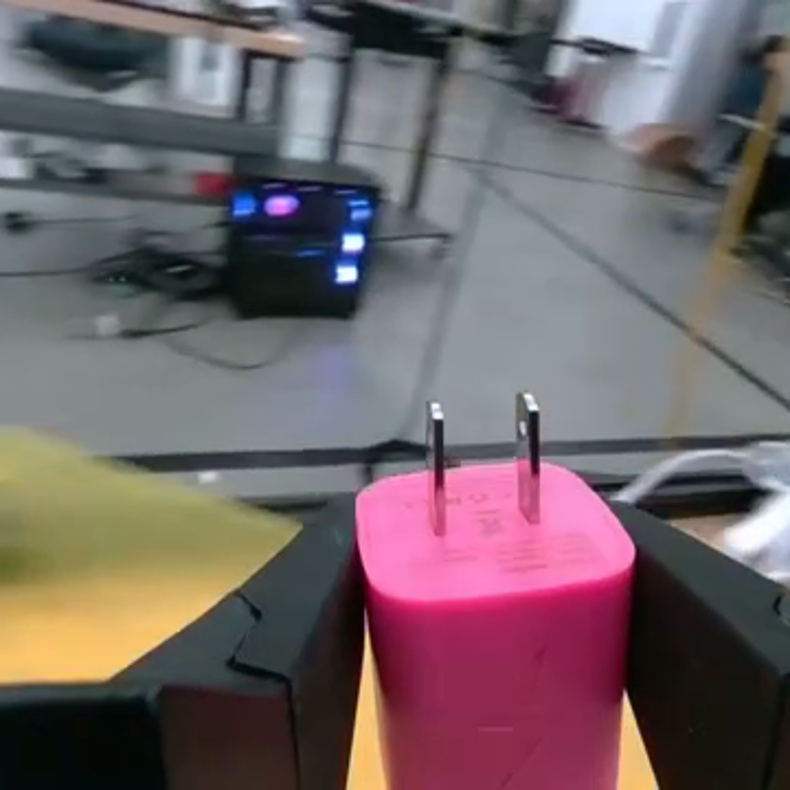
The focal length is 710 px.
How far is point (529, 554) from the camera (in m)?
0.088
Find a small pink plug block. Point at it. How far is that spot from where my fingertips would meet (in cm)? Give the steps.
Where the fingertips would meet: pixel (479, 526), depth ≈ 11.0 cm
Small pink plug block: pixel (499, 604), depth ≈ 8.2 cm
Ahead = object depth - fingertip depth = 8.2 - 11.0 = -2.8 cm
Right of the fingertips ≈ 0.0 cm
Down from the fingertips ≈ 0.4 cm
Distance = √(ahead² + right² + down²) = √((-2.8)² + 0.0² + 0.4²) = 2.8 cm
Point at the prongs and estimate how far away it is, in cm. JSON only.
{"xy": [529, 459], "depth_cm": 10.1}
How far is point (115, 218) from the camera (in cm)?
283.5
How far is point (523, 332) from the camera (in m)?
2.747
